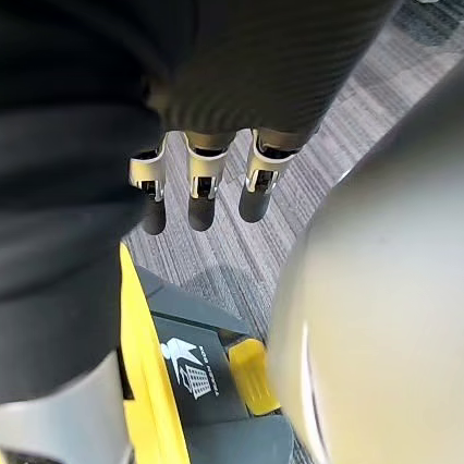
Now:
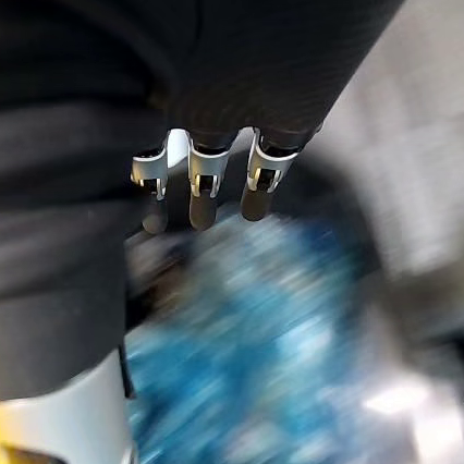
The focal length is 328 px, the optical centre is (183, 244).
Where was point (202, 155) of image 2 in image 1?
on the gripper
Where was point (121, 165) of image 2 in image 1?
on the gripper
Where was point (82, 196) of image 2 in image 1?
on the gripper
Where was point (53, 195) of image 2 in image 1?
on the gripper
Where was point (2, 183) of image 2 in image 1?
on the gripper
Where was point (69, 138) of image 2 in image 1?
on the gripper
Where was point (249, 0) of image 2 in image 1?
on the gripper
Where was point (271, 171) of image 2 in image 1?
on the gripper
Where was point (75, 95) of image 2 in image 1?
on the gripper
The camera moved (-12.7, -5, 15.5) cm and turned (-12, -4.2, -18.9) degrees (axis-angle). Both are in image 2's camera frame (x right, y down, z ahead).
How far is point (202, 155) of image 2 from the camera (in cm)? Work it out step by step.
In image 1: it moves with the camera, so can't triangulate
Depth ≈ 13.6 cm
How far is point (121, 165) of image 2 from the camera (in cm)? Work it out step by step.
In image 1: it moves with the camera, so can't triangulate
Depth ≈ 5.8 cm
